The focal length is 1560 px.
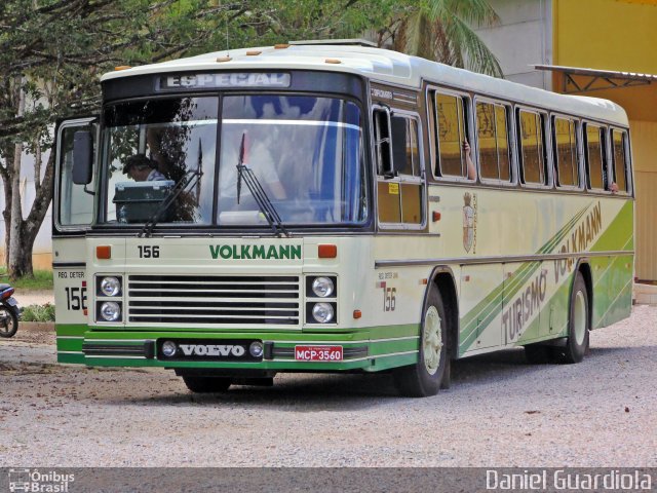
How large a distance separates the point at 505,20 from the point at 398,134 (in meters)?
20.8

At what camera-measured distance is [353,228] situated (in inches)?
499

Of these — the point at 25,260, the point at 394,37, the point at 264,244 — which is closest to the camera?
the point at 264,244

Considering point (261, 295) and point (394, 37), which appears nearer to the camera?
point (261, 295)

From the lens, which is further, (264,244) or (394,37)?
(394,37)

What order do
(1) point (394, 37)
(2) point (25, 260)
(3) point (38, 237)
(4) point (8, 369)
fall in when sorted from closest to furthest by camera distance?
(4) point (8, 369), (1) point (394, 37), (2) point (25, 260), (3) point (38, 237)

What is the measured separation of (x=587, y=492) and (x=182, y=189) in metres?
5.65

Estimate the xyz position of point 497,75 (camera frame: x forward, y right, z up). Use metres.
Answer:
(32.44, 3.50, 3.54)

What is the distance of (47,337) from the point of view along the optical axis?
25375mm

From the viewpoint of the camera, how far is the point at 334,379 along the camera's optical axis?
54.4 feet

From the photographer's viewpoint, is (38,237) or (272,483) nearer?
(272,483)

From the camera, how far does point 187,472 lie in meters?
9.10

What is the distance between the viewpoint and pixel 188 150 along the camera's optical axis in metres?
13.0

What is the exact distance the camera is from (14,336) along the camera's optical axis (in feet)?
83.3

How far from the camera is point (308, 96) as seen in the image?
12945mm

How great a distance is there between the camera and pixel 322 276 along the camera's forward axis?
12641 millimetres

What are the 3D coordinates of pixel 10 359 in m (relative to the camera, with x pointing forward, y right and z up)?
(19.31, -3.92, -1.40)

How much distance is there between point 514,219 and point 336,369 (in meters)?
4.64

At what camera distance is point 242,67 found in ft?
43.0

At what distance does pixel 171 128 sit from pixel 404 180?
2.08m

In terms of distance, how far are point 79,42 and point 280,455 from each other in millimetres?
8220

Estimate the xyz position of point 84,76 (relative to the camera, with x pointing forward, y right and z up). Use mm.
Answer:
(18438, -2874, 2003)

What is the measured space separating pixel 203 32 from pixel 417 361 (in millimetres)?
6358
